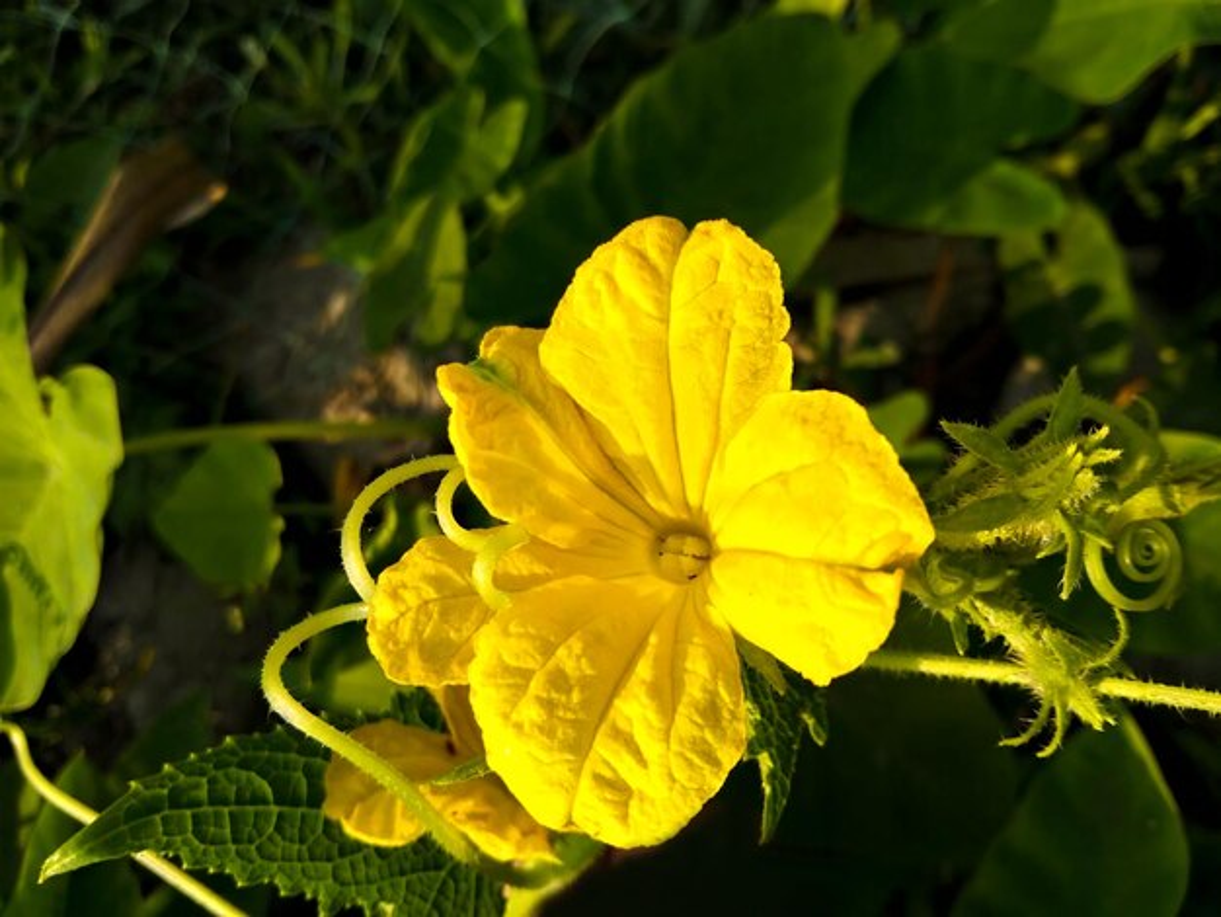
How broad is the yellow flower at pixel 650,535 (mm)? It measures about 50 mm.
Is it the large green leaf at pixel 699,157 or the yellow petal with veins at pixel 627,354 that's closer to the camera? The closer one is the yellow petal with veins.
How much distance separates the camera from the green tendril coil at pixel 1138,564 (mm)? 192 mm from the camera.
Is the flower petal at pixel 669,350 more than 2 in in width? Nope.
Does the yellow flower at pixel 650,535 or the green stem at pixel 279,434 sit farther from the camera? the green stem
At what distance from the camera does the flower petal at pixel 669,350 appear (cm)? Roughly 16.9 cm from the viewpoint.
